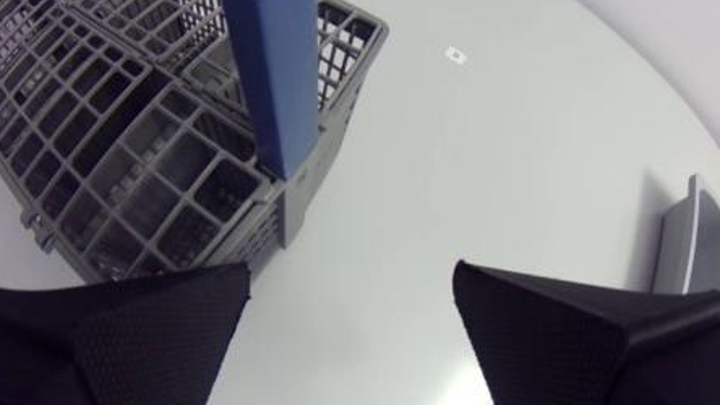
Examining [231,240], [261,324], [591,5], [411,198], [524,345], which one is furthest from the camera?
[591,5]

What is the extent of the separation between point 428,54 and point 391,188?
135 mm

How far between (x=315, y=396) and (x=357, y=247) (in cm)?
9.9

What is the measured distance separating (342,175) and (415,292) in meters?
0.092

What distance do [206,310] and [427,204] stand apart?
195mm

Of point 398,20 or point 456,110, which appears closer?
point 456,110

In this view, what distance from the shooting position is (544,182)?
28.0cm

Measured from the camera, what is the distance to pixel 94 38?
0.128 m

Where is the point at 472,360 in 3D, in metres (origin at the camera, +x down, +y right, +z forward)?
(0.107, 0.075, 0.224)

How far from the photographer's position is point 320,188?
0.243 metres

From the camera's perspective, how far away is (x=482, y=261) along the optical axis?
0.248m

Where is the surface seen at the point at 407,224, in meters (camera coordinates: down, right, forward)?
(0.015, 0.032, 0.247)

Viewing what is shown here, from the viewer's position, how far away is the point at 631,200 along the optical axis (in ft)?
0.973

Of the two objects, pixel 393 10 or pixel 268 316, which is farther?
pixel 393 10

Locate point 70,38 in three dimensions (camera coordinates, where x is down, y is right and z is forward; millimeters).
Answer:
(-76, -140, 123)

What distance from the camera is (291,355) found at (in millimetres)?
207

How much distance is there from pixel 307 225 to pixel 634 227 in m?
0.306

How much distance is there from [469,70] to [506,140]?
0.073 m

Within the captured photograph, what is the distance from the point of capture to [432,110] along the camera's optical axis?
281 mm

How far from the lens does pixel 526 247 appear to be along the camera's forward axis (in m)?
0.258

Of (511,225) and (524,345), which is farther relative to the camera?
(511,225)

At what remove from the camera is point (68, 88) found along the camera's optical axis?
116mm

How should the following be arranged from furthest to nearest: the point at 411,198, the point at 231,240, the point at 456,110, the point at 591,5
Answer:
the point at 591,5, the point at 456,110, the point at 411,198, the point at 231,240
